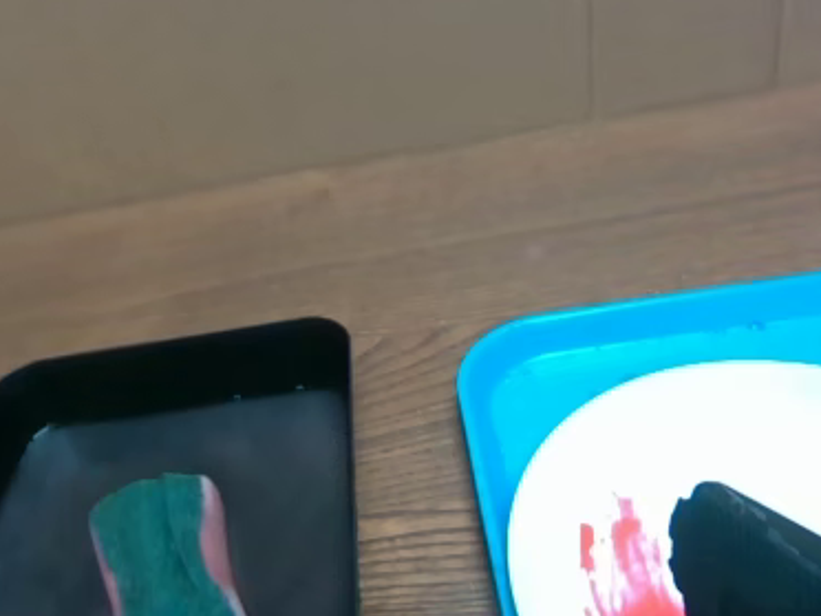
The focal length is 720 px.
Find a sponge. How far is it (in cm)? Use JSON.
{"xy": [160, 522], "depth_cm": 27.7}
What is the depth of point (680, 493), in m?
0.273
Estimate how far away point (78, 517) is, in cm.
32.4
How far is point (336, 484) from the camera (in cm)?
31.3
